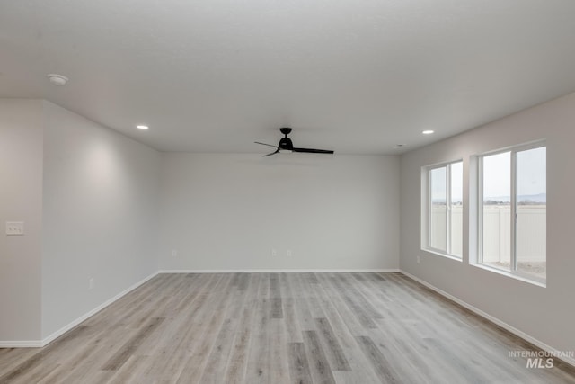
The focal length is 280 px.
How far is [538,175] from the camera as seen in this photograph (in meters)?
3.10

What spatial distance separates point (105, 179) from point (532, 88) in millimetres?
5050

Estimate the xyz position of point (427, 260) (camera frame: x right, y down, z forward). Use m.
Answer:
(2.51, 1.23, 5.07)

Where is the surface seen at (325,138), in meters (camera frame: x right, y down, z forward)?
(0.62, -0.87, 4.57)

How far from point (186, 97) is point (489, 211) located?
4.15m

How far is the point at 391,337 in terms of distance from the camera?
3.11 meters

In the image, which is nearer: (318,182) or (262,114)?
(262,114)

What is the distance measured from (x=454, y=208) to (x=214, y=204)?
14.8 feet

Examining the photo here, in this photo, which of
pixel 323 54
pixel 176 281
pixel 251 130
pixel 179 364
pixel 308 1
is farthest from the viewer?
pixel 176 281

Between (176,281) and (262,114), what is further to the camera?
(176,281)

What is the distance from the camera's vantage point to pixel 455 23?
1.61 metres

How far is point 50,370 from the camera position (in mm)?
2482

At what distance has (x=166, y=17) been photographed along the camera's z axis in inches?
61.7

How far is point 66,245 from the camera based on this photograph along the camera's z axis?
3.23 metres

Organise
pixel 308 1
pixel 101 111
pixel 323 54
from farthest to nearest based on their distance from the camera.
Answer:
1. pixel 101 111
2. pixel 323 54
3. pixel 308 1

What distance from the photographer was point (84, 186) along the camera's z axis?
11.6 feet

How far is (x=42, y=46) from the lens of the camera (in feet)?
6.14

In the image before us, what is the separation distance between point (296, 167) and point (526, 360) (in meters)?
4.56

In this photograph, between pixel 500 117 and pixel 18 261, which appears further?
pixel 500 117

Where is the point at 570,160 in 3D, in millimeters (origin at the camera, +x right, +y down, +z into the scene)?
(2665, -297, 2662)

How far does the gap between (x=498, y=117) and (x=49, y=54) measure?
4.44 metres

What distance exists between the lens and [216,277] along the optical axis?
5586 mm

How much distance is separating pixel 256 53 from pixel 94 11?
3.04 feet
